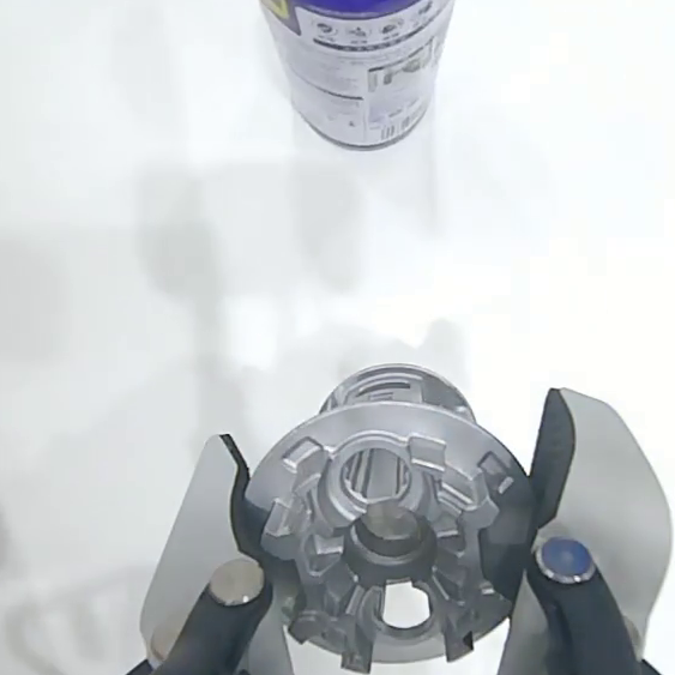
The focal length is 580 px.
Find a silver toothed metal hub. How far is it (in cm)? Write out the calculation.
Location: (393, 487)
Endpoints: (297, 428), (486, 633)
Size in pixels = sqrt((486 - 297)^2 + (633 - 428)^2) = 279 px
Real size ≈ 5.4 cm
Depth = focal length * real size / size in pixels = 580 * 5.4 / 279 = 11.2 cm
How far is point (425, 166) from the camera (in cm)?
18.6
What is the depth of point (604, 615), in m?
0.079
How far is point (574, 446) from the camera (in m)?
0.102
